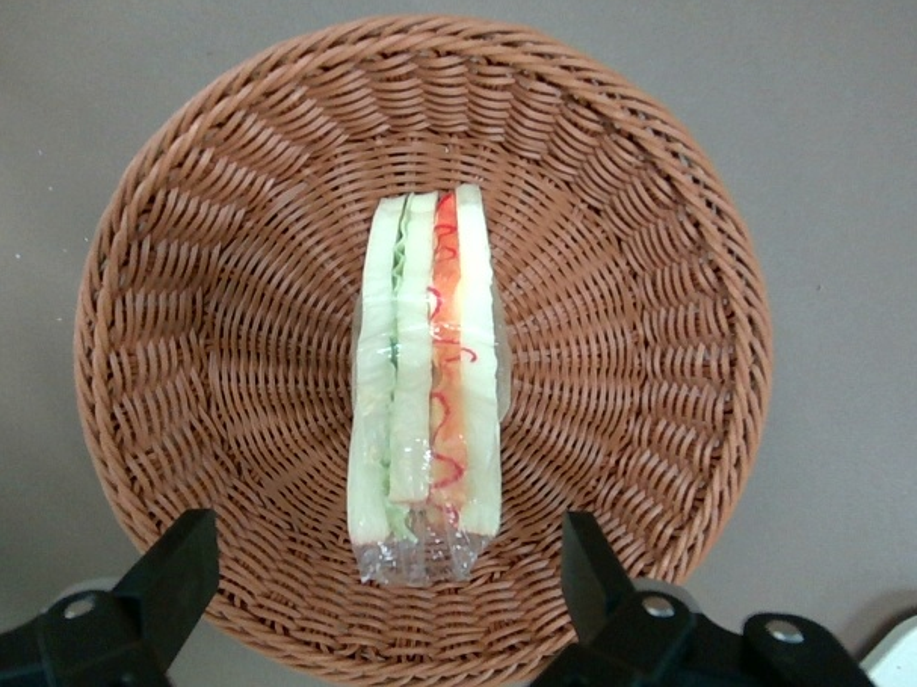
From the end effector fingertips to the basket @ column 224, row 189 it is 17.2cm.
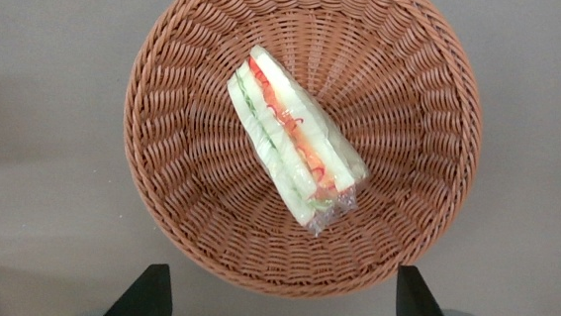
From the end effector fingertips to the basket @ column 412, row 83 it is 23.1cm.
